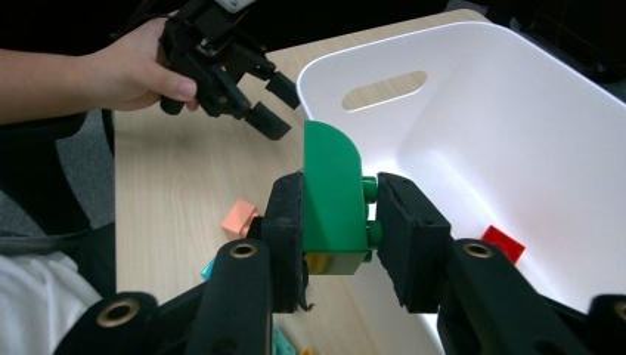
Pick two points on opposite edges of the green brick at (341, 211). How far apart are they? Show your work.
True size ≈ 5.3 cm
Edges: (341, 132), (341, 274)
Size in the image = 274 - 132 = 142 px
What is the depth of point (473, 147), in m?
0.315
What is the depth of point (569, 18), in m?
1.398
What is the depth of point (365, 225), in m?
0.096
